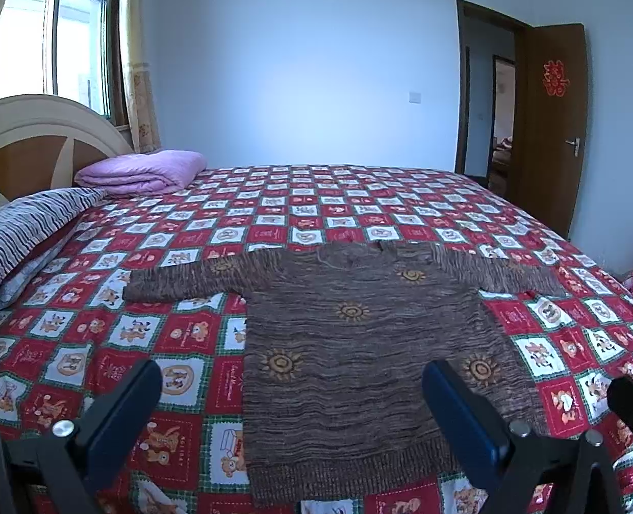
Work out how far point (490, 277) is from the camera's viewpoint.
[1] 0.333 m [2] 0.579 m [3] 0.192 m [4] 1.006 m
2
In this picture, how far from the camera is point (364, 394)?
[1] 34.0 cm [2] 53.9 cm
1
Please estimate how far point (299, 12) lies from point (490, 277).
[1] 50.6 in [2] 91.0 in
2
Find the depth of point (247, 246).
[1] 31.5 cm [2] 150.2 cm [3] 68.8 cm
3
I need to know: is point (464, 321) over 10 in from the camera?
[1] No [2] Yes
2
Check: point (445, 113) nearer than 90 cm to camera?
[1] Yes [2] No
2
